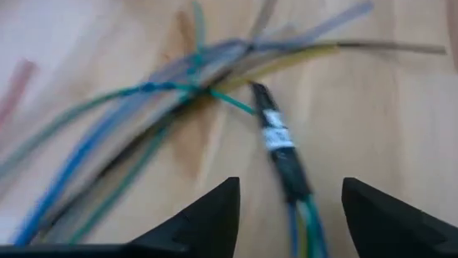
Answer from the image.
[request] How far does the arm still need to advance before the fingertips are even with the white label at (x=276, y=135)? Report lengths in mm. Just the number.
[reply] 29
